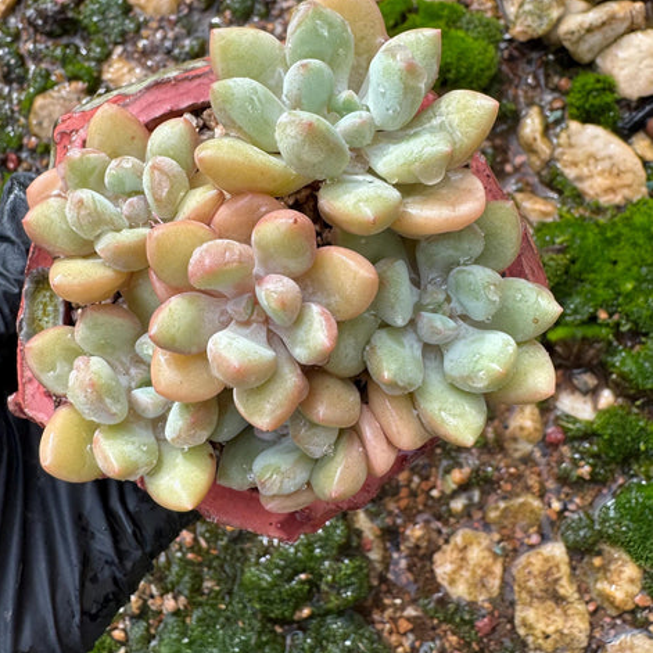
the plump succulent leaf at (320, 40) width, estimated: 0.015 m
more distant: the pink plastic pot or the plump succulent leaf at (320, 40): the pink plastic pot
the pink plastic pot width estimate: 0.117 m
